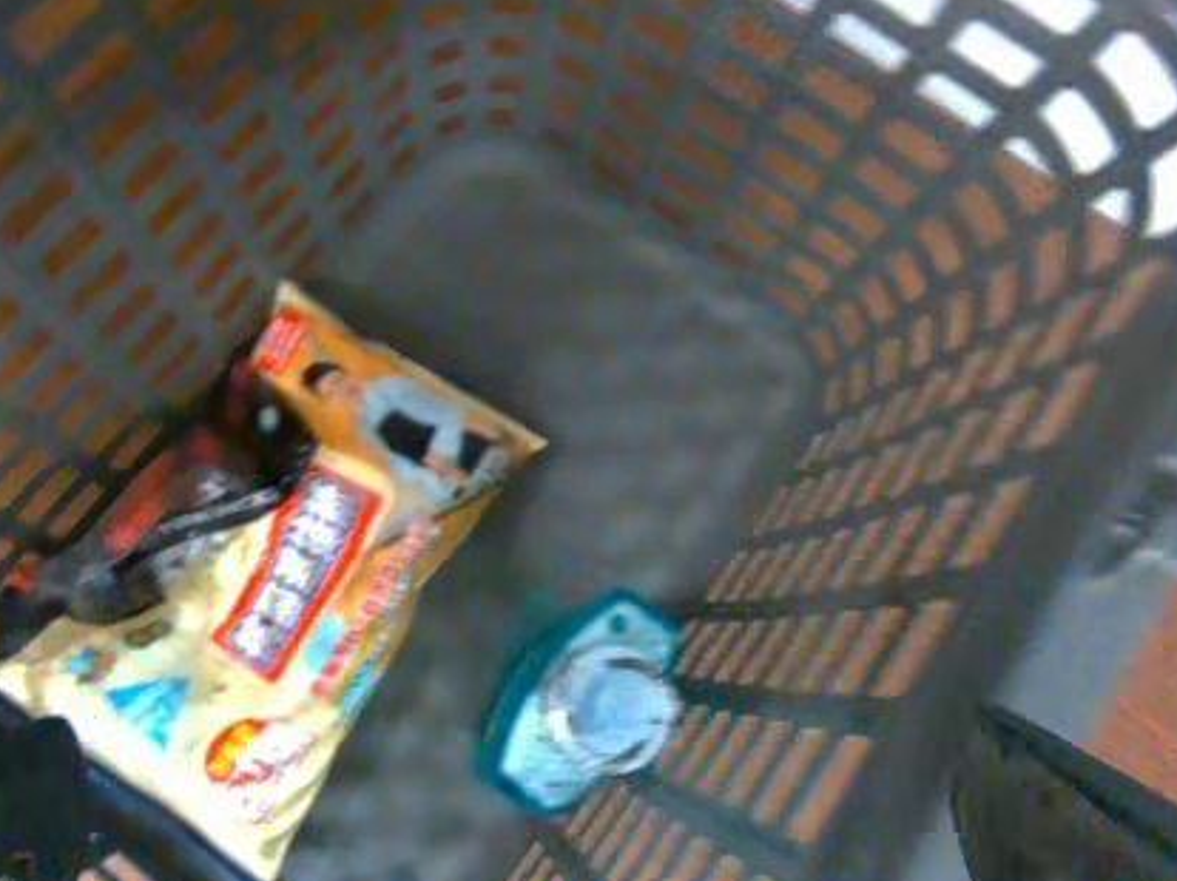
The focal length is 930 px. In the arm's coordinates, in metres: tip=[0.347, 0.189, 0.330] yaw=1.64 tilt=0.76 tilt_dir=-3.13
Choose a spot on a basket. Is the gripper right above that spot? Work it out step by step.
Basket: at (862, 211)
Spot straight below the gripper: (480, 731)
Error right in the picture: about 0.142 m
Error up in the picture: about 0.194 m
Picture right, in the arm's axes = (cos(yaw), sin(yaw)) = (cos(1.64), sin(1.64)) = (-0.069, 0.998)
Picture up, in the arm's axes = (-sin(yaw), cos(yaw)) = (-0.998, -0.069)
Move = error right * picture right + error up * picture up = 0.142 * (-0.069, 0.998) + 0.194 * (-0.998, -0.069) = (-0.203, 0.128) m
Target = tip + move = (0.347, 0.189) + (-0.203, 0.128) = (0.144, 0.317) m
Distance to move = sqrt((-0.203)^2 + 0.128^2) = 0.240 m
Lined up (within 0.02 m)? 0.240 >= 0.02, so no
